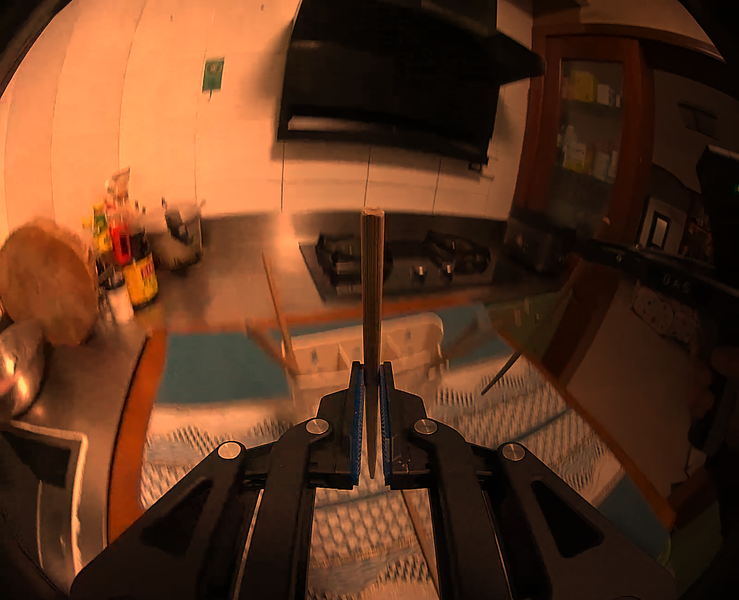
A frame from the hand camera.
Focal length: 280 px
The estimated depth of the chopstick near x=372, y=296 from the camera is 9.3 centimetres.
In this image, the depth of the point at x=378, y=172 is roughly 105.3 centimetres.
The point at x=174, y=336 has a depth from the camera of 44.0 centimetres.
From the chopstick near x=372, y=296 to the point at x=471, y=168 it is 133.4 centimetres.
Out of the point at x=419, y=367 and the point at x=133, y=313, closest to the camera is the point at x=419, y=367.
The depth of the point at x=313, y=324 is 54.2 centimetres.
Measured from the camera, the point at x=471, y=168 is 118.4 centimetres away.
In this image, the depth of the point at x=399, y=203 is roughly 115.3 centimetres.
